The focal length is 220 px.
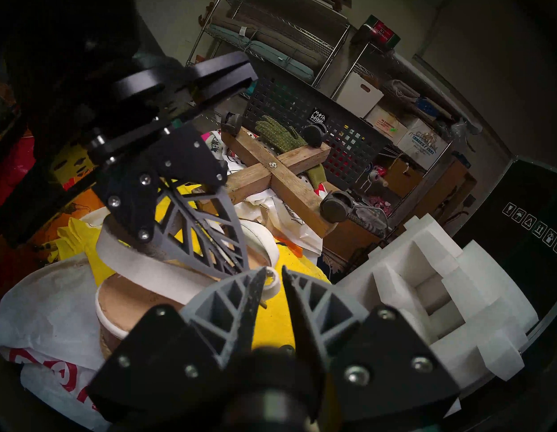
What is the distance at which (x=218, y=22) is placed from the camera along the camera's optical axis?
1.820m

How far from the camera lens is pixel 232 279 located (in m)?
0.101

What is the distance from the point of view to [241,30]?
68.84 inches

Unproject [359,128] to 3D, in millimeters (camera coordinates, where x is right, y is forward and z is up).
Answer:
(264, 677, 284)

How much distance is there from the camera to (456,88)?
6.062 ft

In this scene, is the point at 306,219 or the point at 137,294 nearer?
the point at 137,294

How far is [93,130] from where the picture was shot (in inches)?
2.33

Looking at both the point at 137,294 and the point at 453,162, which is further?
the point at 453,162

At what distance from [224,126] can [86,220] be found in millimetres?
299

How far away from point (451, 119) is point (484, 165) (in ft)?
3.339

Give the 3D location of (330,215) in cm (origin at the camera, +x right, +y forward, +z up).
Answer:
(8.3, 34.3, 0.1)

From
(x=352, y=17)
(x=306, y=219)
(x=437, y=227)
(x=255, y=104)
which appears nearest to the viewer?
(x=306, y=219)

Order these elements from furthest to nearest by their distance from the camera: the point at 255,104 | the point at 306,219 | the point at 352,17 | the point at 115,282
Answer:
the point at 352,17, the point at 255,104, the point at 306,219, the point at 115,282

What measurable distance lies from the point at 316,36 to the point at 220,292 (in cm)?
242.4

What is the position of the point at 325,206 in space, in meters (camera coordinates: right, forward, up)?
(0.074, 0.339, 0.016)

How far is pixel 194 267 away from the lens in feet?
0.362

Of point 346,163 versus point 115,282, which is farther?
point 346,163

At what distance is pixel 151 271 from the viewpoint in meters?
0.104

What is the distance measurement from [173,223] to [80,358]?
139 millimetres

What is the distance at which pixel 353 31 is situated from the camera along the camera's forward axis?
1773mm

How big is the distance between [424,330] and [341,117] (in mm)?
858

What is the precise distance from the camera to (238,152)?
0.462 meters

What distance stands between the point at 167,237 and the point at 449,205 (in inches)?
127.01
